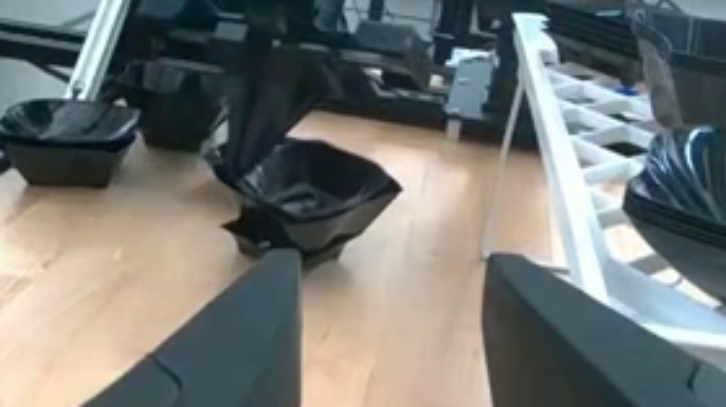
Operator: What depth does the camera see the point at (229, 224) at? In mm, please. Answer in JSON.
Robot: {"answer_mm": 484}
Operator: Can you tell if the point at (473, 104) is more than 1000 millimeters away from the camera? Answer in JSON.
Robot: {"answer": false}
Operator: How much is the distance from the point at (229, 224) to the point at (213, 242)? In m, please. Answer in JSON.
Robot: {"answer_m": 0.017}
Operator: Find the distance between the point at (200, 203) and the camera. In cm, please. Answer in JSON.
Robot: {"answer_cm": 51.2}
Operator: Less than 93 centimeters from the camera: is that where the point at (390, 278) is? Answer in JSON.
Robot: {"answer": true}
